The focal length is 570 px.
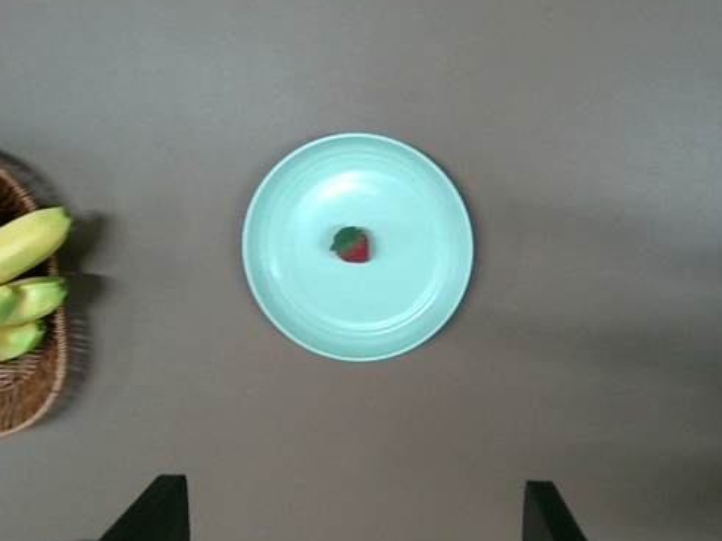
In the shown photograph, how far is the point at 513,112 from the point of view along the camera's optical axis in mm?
482

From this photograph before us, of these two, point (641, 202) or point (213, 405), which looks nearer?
point (641, 202)

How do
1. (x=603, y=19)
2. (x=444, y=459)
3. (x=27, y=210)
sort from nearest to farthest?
1. (x=603, y=19)
2. (x=27, y=210)
3. (x=444, y=459)

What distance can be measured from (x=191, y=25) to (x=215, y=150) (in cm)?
10.3

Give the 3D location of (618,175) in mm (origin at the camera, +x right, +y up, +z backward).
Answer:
(222, 82, -483)

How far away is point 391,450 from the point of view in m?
0.554

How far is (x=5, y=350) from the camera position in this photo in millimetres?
514

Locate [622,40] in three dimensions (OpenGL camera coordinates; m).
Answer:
(0.215, 0.189, -0.463)

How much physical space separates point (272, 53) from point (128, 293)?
0.843ft

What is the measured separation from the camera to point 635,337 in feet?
1.665

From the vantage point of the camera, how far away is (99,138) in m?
0.523

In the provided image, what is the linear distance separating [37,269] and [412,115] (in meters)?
0.356

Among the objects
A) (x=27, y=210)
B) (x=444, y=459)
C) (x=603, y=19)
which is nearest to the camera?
(x=603, y=19)

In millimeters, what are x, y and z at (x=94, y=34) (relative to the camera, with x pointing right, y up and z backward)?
(-226, 200, -505)

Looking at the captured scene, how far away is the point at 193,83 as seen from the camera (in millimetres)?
505

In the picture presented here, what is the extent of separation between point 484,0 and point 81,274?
43.5cm

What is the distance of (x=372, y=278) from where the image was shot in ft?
1.692

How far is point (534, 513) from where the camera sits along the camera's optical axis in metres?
0.133

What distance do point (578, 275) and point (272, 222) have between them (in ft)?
0.908

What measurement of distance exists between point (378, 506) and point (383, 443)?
7.2cm

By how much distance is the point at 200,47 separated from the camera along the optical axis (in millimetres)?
498

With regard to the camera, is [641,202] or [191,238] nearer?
[641,202]

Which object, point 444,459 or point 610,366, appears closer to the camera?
point 610,366
